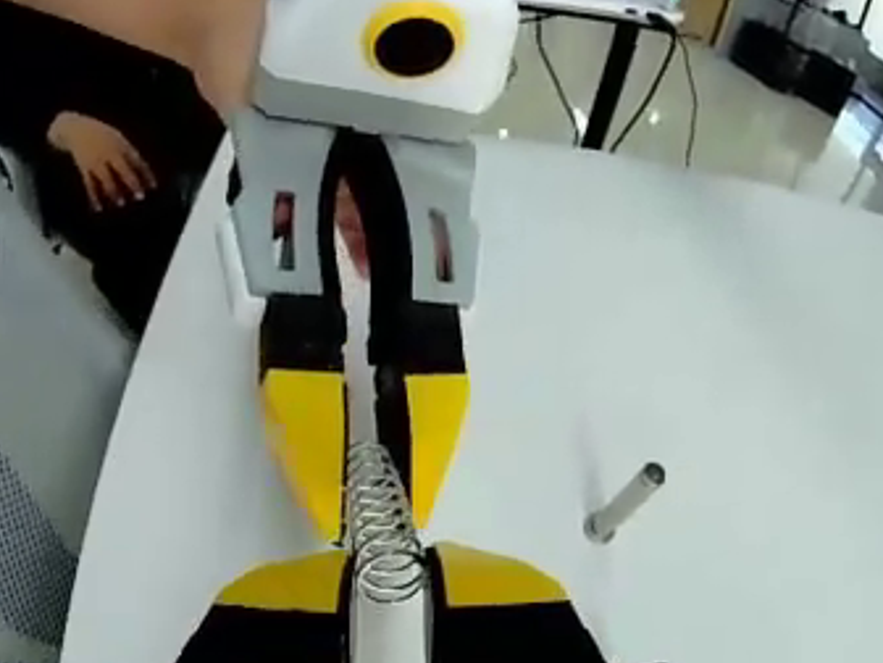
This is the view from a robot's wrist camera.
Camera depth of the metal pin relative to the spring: farther.
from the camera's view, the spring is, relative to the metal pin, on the left.
